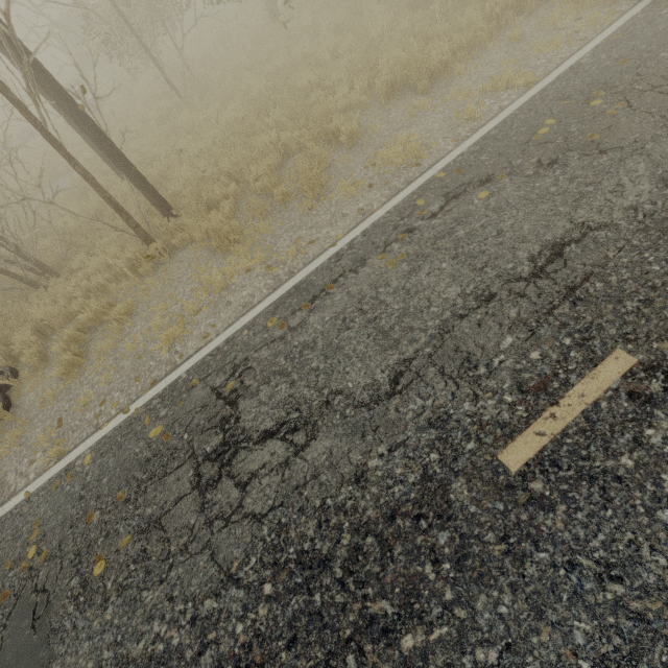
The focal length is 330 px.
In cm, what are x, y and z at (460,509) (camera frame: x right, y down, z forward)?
(107, 149, 282)

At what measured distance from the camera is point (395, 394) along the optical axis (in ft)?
11.7

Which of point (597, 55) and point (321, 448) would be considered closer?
point (321, 448)

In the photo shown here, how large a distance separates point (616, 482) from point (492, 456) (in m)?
0.87

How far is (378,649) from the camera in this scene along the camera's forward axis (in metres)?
2.55

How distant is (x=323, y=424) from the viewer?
3.66m

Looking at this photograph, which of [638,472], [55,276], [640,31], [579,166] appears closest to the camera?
[638,472]

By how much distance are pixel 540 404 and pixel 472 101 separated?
5.95 metres

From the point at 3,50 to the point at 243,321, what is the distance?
7645 mm

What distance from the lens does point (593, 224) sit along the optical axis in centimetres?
378

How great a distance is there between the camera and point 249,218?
6.75 m

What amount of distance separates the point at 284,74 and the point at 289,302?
27.8ft

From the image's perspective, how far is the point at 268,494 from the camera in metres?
3.46

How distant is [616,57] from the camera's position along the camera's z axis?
17.0 ft

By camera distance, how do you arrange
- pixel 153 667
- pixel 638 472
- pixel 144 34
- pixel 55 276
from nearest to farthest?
1. pixel 638 472
2. pixel 153 667
3. pixel 55 276
4. pixel 144 34

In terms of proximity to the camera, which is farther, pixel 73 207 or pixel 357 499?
pixel 73 207

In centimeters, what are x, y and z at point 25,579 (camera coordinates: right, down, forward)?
(-366, 292, 397)

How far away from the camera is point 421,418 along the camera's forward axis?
10.9 feet

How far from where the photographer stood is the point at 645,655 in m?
2.12

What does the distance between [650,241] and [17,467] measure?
9.09 metres

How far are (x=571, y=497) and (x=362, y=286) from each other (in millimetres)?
3093

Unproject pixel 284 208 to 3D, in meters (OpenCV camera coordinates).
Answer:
(-0.96, -2.44, 6.49)

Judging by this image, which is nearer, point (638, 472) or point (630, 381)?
point (638, 472)
